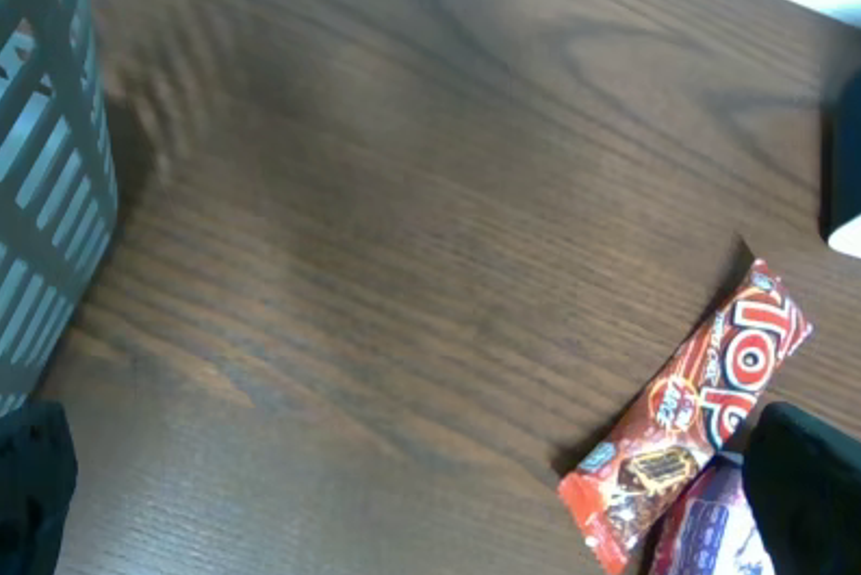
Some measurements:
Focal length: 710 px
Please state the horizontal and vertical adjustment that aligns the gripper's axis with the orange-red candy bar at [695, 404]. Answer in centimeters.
right: 14.3 and down: 17.5
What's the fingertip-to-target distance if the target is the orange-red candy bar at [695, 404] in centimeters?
29.8
